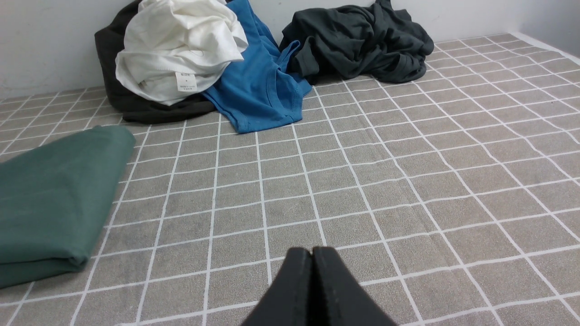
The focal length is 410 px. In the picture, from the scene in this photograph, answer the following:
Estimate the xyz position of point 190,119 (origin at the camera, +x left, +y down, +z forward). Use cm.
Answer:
(15.6, -7.3, 58.9)

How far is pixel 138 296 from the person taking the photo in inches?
12.49

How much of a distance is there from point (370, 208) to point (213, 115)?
308 mm

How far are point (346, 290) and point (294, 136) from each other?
437 millimetres

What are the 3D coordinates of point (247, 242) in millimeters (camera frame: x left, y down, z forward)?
(45, 63, 358)

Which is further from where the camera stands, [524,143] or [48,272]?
[524,143]

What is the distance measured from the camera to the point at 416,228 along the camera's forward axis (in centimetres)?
35.4

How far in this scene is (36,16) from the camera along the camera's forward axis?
67.9cm

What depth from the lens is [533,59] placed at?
66.2 cm

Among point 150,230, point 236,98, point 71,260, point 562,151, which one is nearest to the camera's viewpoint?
point 71,260

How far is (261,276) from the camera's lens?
32.3cm

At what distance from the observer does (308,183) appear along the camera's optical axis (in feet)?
1.402

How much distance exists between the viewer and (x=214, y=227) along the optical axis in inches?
14.93

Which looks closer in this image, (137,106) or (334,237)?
(334,237)

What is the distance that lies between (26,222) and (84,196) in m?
0.050

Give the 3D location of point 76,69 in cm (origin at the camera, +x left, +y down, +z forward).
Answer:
(39.6, -18.0, 73.7)

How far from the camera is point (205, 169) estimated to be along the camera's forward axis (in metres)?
0.470

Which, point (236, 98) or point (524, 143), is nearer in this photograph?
point (524, 143)

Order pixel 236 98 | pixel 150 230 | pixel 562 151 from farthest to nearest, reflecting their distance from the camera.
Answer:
pixel 236 98 > pixel 562 151 > pixel 150 230

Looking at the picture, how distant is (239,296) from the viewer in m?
0.309

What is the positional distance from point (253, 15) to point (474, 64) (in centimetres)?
36.5

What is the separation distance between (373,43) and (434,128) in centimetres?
21.4

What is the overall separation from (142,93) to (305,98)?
0.767 ft
